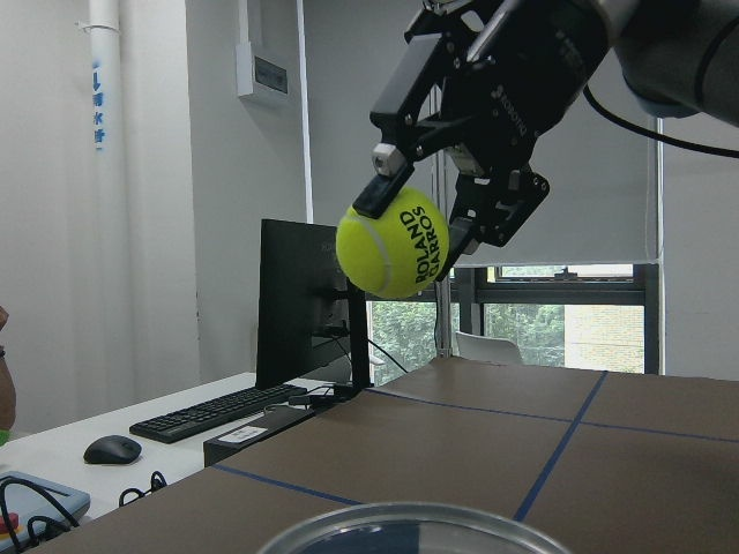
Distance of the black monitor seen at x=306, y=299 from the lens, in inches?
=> 44.2in
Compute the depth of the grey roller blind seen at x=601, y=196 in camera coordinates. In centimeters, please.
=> 233.3cm
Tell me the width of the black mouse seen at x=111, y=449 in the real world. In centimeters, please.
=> 5.7cm
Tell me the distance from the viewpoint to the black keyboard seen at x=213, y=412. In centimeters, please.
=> 125.6cm
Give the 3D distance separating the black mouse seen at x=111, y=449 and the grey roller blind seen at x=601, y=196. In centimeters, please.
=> 210.8cm
